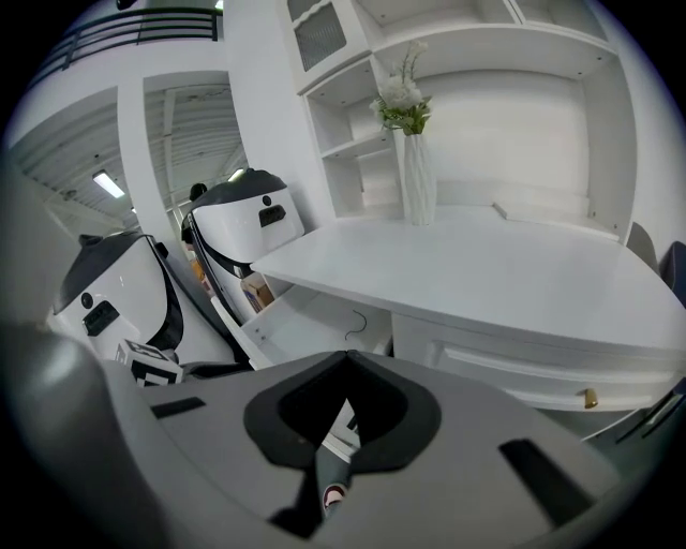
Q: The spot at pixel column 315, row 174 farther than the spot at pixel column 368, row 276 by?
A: ~61.6 centimeters
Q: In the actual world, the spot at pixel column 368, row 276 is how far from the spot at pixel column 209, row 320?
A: ~124.2 centimeters
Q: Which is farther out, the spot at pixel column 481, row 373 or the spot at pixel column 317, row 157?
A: the spot at pixel column 317, row 157
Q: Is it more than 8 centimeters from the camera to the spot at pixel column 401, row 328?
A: yes
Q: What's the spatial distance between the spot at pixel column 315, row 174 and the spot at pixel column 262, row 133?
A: ~63.2 centimeters
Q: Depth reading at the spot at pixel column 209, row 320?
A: ~90.3 centimeters
